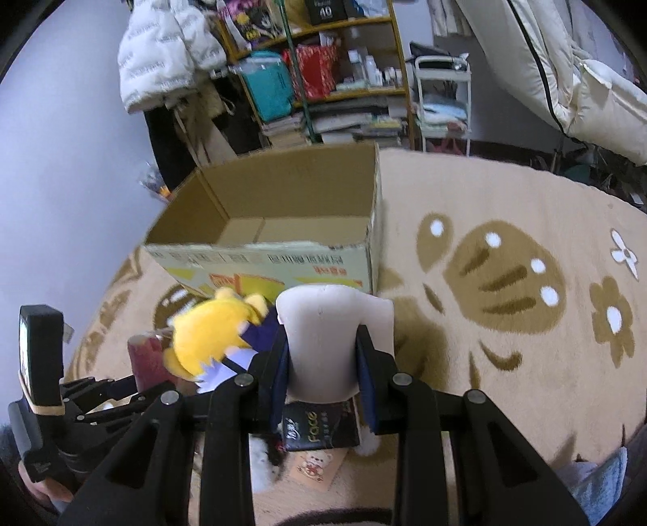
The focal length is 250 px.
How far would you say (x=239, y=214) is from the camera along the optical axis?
1.201ft

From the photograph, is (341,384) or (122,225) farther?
(122,225)

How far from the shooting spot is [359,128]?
976 mm

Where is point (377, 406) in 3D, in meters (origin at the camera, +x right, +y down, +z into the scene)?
(0.016, 0.041, 0.066)

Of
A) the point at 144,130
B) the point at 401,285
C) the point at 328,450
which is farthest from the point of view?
the point at 144,130

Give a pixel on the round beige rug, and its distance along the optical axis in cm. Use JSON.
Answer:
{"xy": [506, 357], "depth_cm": 18.0}

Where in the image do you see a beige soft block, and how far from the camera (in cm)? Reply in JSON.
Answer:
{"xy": [328, 335], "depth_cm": 9.5}

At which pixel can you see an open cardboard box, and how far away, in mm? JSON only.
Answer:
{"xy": [282, 227], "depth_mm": 345}

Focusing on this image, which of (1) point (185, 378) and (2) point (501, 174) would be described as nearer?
(1) point (185, 378)

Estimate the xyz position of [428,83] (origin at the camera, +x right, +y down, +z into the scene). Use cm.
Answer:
(45.3, -79.1, 77.6)

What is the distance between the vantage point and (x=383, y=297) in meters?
0.26

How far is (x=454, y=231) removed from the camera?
28.2 centimetres

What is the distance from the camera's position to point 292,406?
7.58 inches

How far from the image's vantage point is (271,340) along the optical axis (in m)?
0.20

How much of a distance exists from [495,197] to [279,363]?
379mm

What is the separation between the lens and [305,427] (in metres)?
0.18

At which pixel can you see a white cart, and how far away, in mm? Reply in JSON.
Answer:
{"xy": [440, 97], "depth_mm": 765}

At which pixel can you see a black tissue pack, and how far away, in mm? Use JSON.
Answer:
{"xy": [320, 429], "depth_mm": 175}

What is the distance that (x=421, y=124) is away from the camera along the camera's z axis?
0.75m

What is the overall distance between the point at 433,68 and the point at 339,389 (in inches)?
35.93

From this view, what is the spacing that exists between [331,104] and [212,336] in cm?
106.8

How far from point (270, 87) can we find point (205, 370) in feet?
3.45
